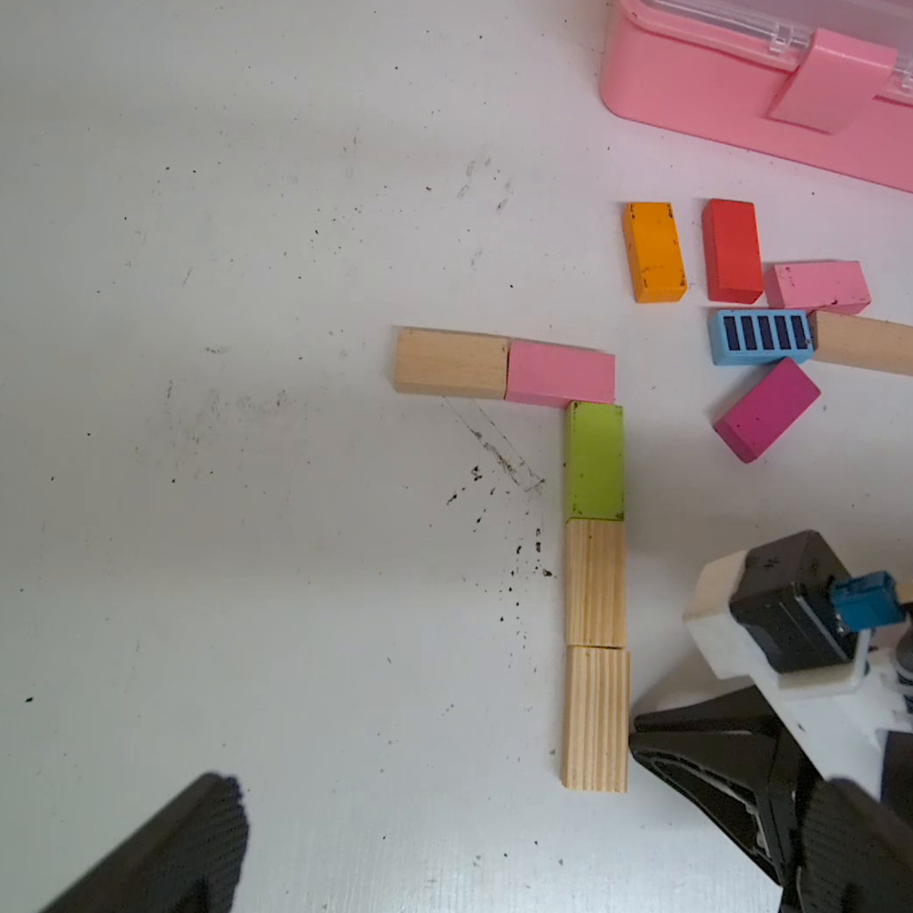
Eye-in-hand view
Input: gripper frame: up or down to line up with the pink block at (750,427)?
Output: down
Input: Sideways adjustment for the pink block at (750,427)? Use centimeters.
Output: right 12.3
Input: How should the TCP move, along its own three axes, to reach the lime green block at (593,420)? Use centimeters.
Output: right 3.4 / down 2.9 / forward 22.9
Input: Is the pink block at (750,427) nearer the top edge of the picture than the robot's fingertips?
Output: Yes
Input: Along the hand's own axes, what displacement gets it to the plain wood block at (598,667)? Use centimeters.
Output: right 3.3 / down 11.7 / forward 14.9
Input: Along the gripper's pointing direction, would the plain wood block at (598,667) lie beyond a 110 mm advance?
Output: Yes
